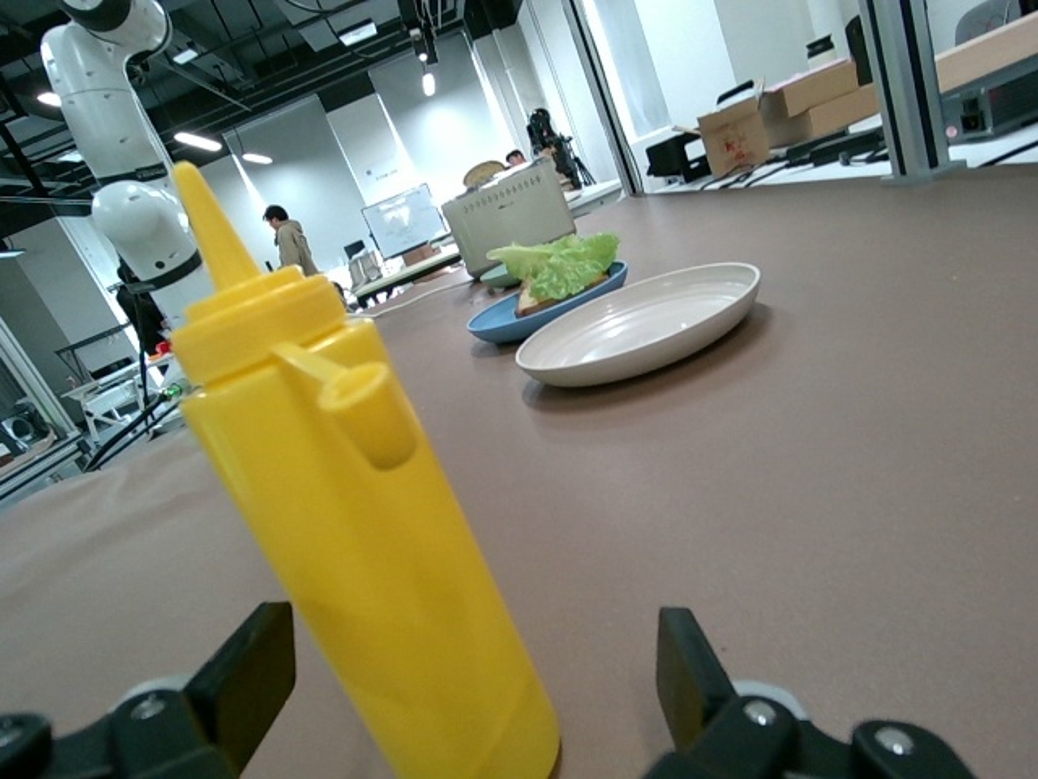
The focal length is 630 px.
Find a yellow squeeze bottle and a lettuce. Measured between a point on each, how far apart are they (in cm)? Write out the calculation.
Yellow squeeze bottle: at (300, 414), depth ≈ 12.6 cm
Lettuce: at (557, 268), depth ≈ 71.7 cm
Difference in the image plane ≈ 16.8 cm
Depth difference = 71.7 − 12.6 = 59.1 cm
Total distance = √(difference in the image plane² + depth difference²) = √(16.8² + 59.1²) = 61.4 cm
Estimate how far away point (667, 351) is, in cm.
40.6
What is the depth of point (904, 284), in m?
0.408
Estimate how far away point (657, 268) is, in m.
0.751
